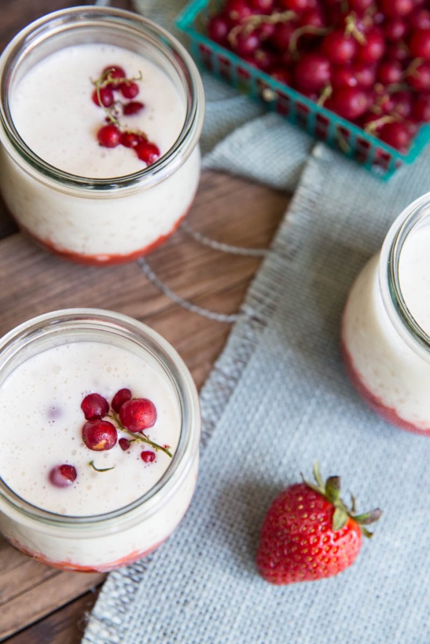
### Compute the norm of the vector from the currant stem at 140,436 to the strawberry at 311,533. A rough figure will do.
71 mm

### camera to the currant stem at 140,436 distance pls
A rough figure will do.
391 mm

### please estimate depth for the strawberry at 311,533
A rough figure will do.
418 mm

